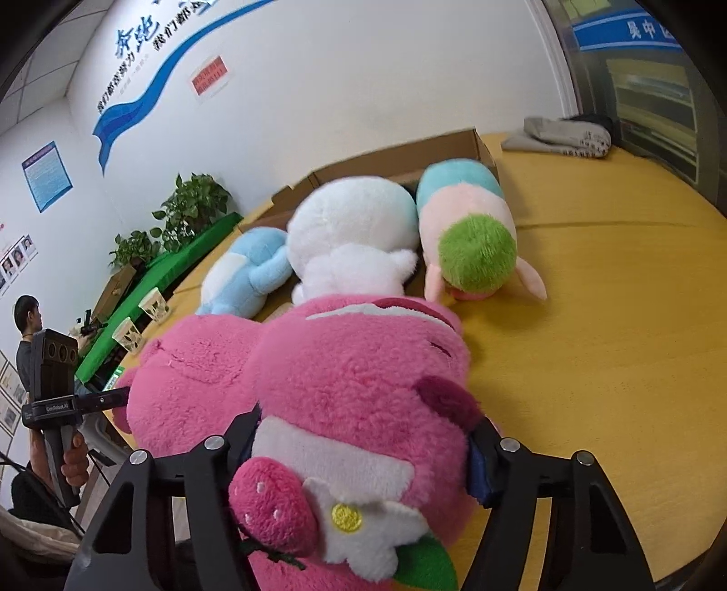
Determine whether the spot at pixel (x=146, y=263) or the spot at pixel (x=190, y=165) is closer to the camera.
The closer one is the spot at pixel (x=190, y=165).
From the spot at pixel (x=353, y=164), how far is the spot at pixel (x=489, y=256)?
Around 22.2 inches, point to point.
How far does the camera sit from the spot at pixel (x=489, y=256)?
I'd estimate 7.2 inches.
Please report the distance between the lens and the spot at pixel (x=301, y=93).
It's about 33.5 inches away.
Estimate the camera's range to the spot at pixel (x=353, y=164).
It's about 24.8 inches away.
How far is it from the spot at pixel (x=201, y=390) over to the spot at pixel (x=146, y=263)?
Around 80.9 inches, point to point.
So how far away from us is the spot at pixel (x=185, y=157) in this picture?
I'd estimate 45.6 inches.
